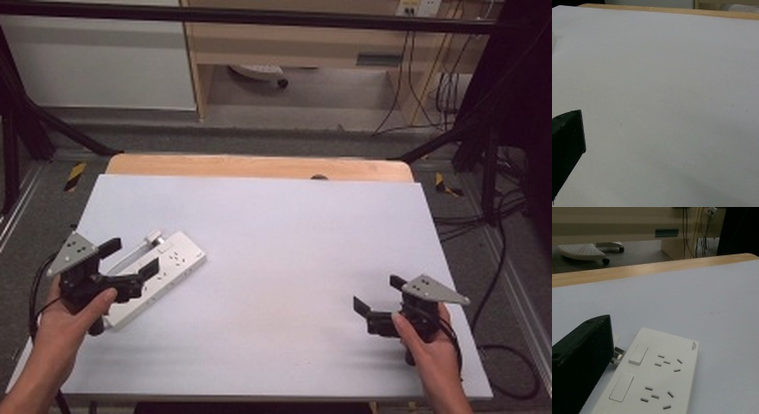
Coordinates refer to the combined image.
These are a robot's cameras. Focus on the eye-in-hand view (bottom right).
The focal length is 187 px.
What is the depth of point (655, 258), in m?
2.039
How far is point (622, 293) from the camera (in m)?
0.364
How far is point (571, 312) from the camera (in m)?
0.301
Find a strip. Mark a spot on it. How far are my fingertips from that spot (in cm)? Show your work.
Where the fingertips would meet: pixel (695, 321), depth ≈ 11.2 cm
Strip: pixel (652, 377), depth ≈ 20.4 cm
Ahead = object depth - fingertip depth = 20.4 - 11.2 = 9.2 cm
Right of the fingertips ≈ -3.8 cm
Down from the fingertips ≈ 6.7 cm
Distance = √(ahead² + right² + down²) = √(9.2² + (-3.8)² + 6.7²) = 12.0 cm
